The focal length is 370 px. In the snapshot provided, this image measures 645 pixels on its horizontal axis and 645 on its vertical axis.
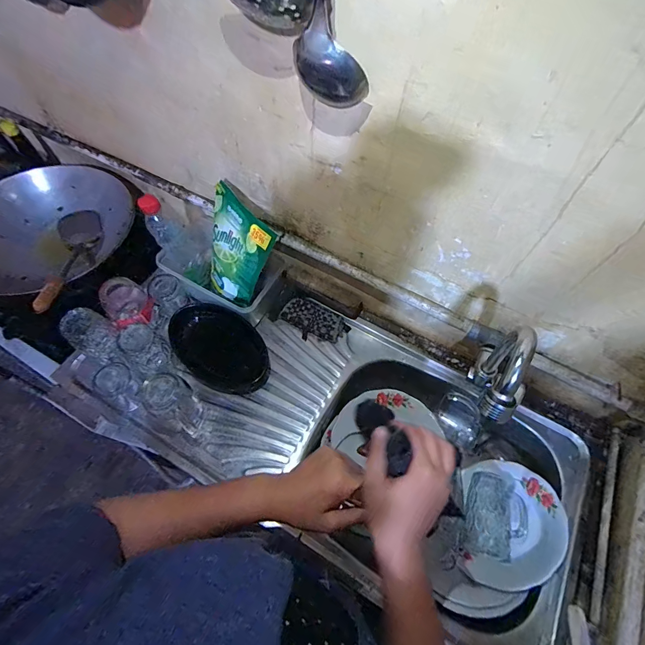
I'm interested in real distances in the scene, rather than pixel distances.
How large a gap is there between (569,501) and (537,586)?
0.148 meters

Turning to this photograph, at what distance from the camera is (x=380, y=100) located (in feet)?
1.410

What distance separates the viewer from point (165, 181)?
2.589 ft

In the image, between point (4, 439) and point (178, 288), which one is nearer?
point (178, 288)

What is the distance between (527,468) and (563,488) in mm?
59

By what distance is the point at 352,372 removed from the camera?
0.748m

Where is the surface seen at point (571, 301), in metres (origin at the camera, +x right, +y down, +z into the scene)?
(0.350, -0.029, 0.515)

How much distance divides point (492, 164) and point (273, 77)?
0.971 ft

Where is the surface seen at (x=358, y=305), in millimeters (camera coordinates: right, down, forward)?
(78, -36, 788)

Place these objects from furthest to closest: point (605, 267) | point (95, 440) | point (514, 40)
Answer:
1. point (95, 440)
2. point (605, 267)
3. point (514, 40)

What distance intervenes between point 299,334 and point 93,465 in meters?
1.105

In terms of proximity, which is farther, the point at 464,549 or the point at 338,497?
the point at 464,549

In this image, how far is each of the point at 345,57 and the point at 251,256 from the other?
0.351 meters

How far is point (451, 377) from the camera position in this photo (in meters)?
0.736

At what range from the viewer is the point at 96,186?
34.70 inches

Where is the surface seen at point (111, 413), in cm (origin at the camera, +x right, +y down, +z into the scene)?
(-39.9, 17.1, 69.3)

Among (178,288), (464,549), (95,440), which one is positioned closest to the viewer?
(464,549)

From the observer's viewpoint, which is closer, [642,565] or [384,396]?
[642,565]

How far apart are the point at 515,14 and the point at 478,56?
0.041 metres

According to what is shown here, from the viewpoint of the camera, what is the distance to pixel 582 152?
1.199 feet

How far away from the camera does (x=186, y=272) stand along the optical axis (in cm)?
78.6

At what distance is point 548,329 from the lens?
1.874 ft

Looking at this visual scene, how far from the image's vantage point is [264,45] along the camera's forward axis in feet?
1.448
